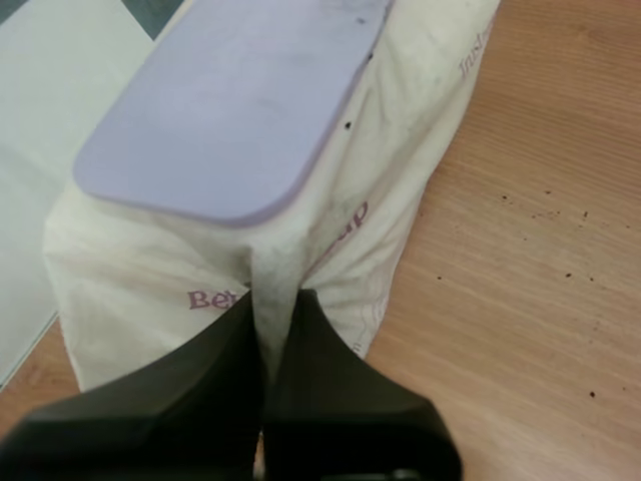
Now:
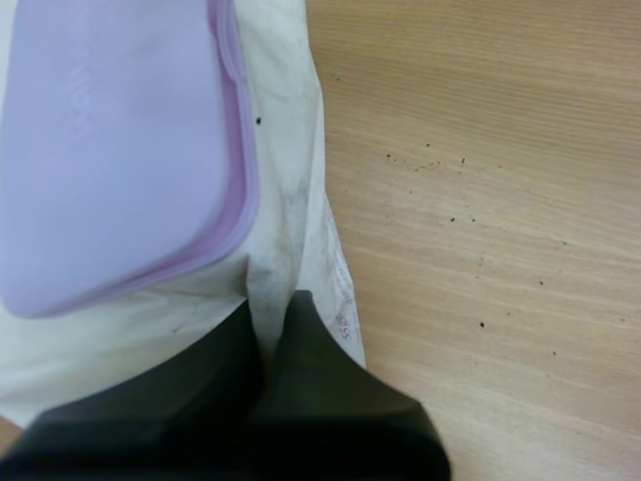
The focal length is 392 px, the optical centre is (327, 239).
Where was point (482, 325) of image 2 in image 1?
[592, 395]
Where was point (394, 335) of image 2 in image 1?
[493, 386]
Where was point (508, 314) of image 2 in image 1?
[623, 388]
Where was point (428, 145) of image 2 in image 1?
[548, 193]
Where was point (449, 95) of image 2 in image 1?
[575, 142]
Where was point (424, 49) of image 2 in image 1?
[552, 91]
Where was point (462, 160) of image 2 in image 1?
[584, 214]
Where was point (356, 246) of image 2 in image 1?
[461, 285]
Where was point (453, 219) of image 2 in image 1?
[568, 275]
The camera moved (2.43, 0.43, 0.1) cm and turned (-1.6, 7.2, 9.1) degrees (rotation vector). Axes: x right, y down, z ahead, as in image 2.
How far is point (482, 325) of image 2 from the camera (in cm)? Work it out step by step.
In image 1: (592, 395)
Lens distortion: small
Corrected for the turn = (592, 395) rotated by (1.6, -7.2, -9.1) degrees = (542, 335)
Disparity in x = 542 - 482 = 60 px
Pixels from centre = 542 - 327 = 215 px
Depth = (focal length * move right - pixels from centre * move ahead) / disparity = (392 * 2.43 - 215 * 0.1) / 60 = (952.56 - 21.5) / 60 = 931.06 / 60 = 15.5 cm
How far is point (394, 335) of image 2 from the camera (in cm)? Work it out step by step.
In image 1: (493, 386)
Lens distortion: small
Corrected for the turn = (493, 386) rotated by (1.6, -7.2, -9.1) degrees = (455, 345)
Disparity in x = 455 - 394 = 61 px
Pixels from centre = 455 - 327 = 128 px
Depth = (focal length * move right - pixels from centre * move ahead) / disparity = (392 * 2.43 - 128 * 0.1) / 61 = (952.56 - 12.8) / 61 = 939.76 / 61 = 15.4 cm
